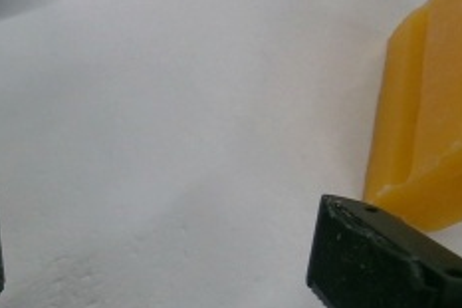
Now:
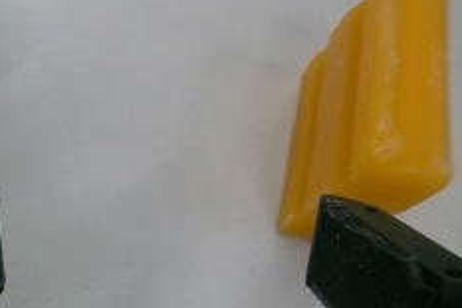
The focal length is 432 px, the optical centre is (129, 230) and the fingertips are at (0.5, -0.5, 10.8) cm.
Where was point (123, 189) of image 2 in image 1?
[182, 141]
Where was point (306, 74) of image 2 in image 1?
[395, 36]
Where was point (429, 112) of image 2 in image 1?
out of view
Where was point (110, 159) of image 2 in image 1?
[167, 105]
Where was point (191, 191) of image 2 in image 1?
[262, 151]
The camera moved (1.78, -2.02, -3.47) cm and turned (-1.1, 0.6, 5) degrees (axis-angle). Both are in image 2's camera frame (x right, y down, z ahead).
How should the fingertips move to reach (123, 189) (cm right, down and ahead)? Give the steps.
In image 1: (182, 141)
Lens distortion: small
Without the rotation = (182, 141) rotated by (1.1, -0.6, -5) degrees = (169, 128)
Parallax in y = 128 - 189 = -61 px
Pixels from centre = 128 - 230 = -102 px
Depth = (focal length * move down - pixels from centre * move ahead) / parallax = (432 * (-2.02) - (-102) * (-3.47)) / (-61) = (-872.64 - 353.94) / (-61) = -1226.58 / (-61) = 20.1 cm
Right of the camera = (x - centre x) * depth / focal length = (123 - 129) * 20.1 / 432 = -0.3 cm
Down from the camera = (y - centre y) * depth / focal length = (189 - 230) * 20.1 / 432 = -1.9 cm
Offset = (right, down, depth) - fingertips = (-0.3, -1.9, 20.1) - (0.5, -0.5, 10.8) = (-0.8, -1.4, 9.3) cm
Would closing now pinch that exact spot? no
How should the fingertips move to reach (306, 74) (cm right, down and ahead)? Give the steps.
In image 1: (395, 36)
Lens distortion: small
Without the rotation = (395, 36) rotated by (1.1, -0.6, -5) degrees = (373, 5)
Parallax in y = 5 - 74 = -69 px
Pixels from centre = 5 - 230 = -225 px
Depth = (focal length * move down - pixels from centre * move ahead) / parallax = (432 * (-2.02) - (-225) * (-3.47)) / (-69) = (-872.64 - 780.75) / (-69) = -1653.39 / (-69) = 24.0 cm
Right of the camera = (x - centre x) * depth / focal length = (306 - 129) * 24.0 / 432 = 9.8 cm
Down from the camera = (y - centre y) * depth / focal length = (74 - 230) * 24.0 / 432 = -8.7 cm
Offset = (right, down, depth) - fingertips = (9.8, -8.7, 24.0) - (0.5, -0.5, 10.8) = (9.3, -8.2, 13.2) cm
Would closing now pinch that exact spot? no
